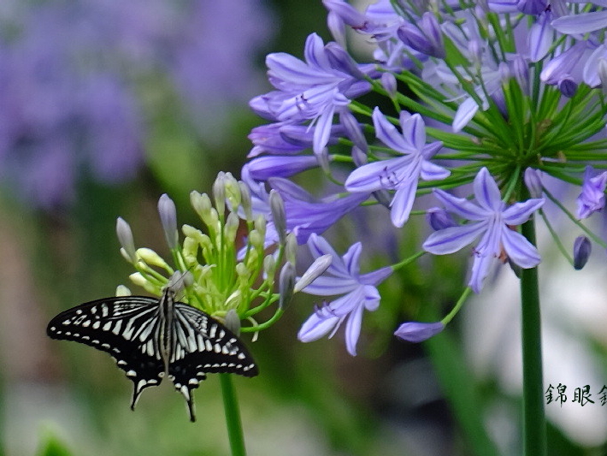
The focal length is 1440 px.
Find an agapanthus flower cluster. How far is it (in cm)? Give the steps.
Position in the image: (224, 257)
Opposite edges: (116, 233), (318, 275)
Span in the image = sqrt((318 - 116)^2 + (275 - 233)^2) = 206 px
True span ≈ 8.2 cm
Depth = focal length * true span / span in the image = 1440 * 8.2 / 206 = 57.3 cm
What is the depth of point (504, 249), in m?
0.55
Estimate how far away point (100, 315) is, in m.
0.57
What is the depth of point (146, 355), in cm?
57.4
